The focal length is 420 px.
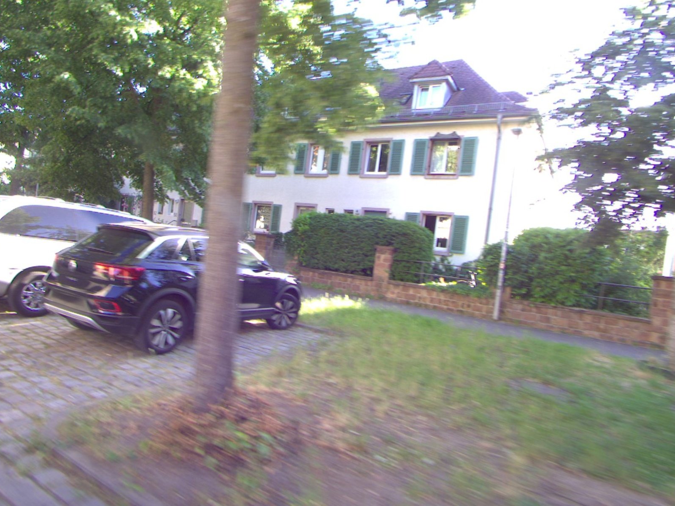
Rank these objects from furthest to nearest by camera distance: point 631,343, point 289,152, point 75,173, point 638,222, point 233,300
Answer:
1. point 75,173
2. point 631,343
3. point 638,222
4. point 289,152
5. point 233,300

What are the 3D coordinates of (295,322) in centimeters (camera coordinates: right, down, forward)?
(-76, 121, 741)

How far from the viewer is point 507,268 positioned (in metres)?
10.7

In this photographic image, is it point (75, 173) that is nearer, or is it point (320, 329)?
point (320, 329)

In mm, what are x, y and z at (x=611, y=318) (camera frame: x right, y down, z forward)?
(6248, 1435, 9653)

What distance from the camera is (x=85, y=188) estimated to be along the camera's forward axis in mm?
13232

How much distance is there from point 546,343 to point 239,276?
6.77 meters

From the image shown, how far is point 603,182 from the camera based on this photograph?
236 inches

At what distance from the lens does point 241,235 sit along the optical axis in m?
2.84

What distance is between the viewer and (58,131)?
11.7m

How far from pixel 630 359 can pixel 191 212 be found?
20.8m

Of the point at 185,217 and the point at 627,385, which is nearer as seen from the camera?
the point at 627,385

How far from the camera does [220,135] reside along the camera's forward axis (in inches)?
107

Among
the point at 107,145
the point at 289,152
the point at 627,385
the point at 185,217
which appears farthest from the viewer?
the point at 185,217

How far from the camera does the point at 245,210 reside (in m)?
2.91

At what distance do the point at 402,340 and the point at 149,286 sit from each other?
4.10 meters

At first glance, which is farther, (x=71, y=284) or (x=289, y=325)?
(x=289, y=325)

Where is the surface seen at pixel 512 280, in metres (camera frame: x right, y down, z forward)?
(4.44, 0.68, 10.70)

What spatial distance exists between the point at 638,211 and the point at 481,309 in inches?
206

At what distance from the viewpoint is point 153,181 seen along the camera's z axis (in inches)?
499

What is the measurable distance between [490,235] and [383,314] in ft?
25.8

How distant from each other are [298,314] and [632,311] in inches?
325

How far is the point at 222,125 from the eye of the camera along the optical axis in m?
2.73
